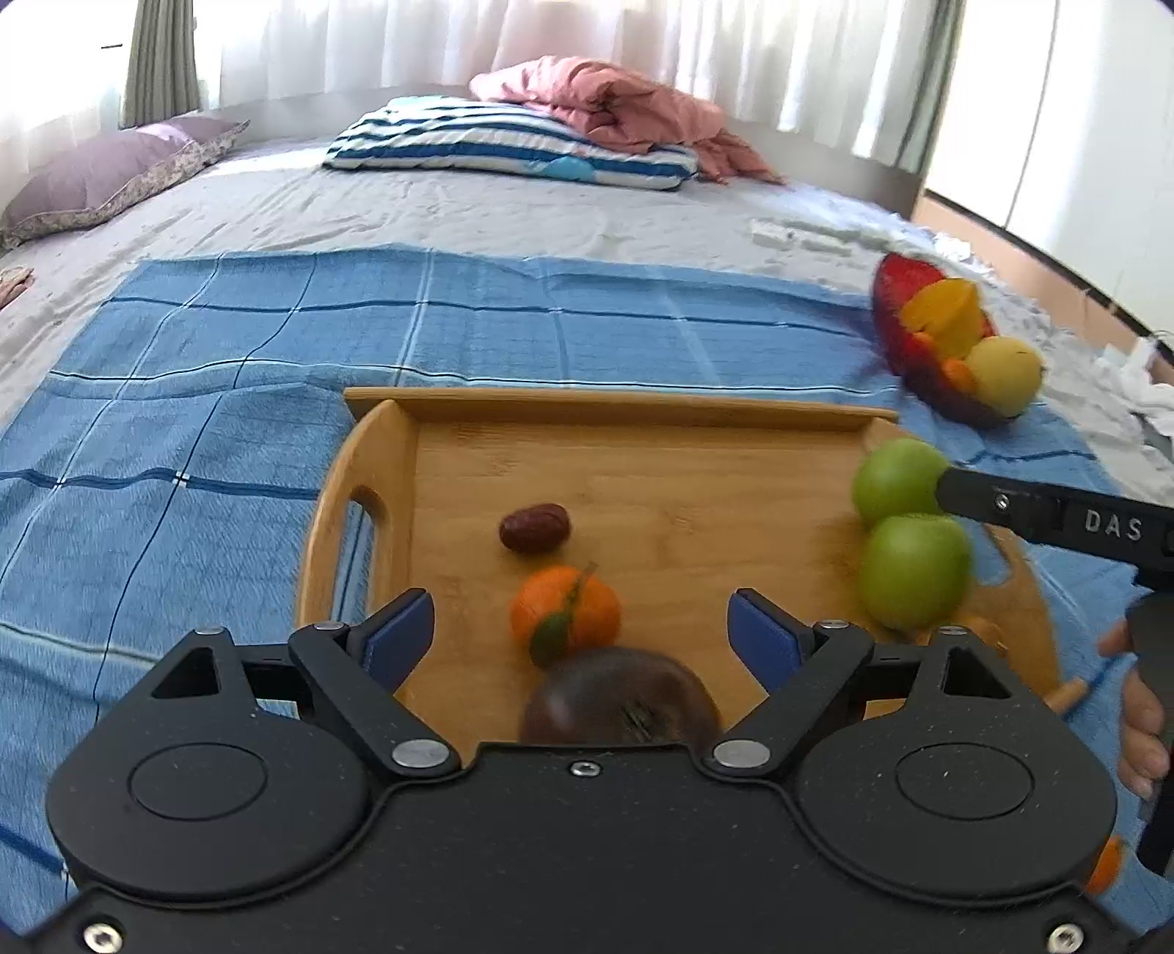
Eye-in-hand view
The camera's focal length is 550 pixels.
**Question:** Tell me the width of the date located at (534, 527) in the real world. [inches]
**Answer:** 1.2 in

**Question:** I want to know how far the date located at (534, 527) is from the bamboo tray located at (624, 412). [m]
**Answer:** 0.111 m

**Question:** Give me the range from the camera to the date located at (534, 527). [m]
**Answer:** 0.230 m

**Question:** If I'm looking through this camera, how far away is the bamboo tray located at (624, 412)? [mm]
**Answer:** 315 mm

